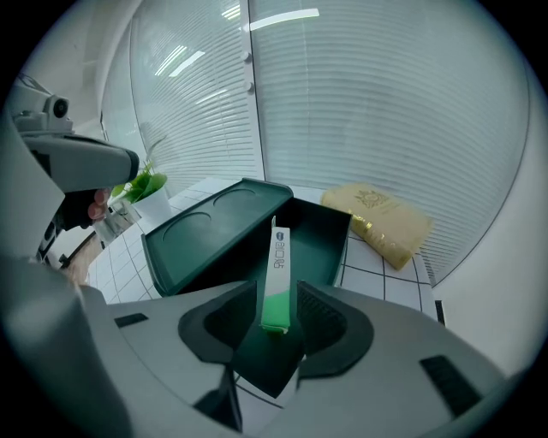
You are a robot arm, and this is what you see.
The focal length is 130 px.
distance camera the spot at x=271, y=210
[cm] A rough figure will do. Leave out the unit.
20

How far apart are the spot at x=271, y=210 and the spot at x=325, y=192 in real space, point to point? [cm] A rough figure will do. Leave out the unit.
16

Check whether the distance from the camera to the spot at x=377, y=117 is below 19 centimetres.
no

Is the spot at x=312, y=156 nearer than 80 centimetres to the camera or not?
yes

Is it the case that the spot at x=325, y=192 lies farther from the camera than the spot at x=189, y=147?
no

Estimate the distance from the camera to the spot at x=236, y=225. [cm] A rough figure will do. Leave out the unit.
18

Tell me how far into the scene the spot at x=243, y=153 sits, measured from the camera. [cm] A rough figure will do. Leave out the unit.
48

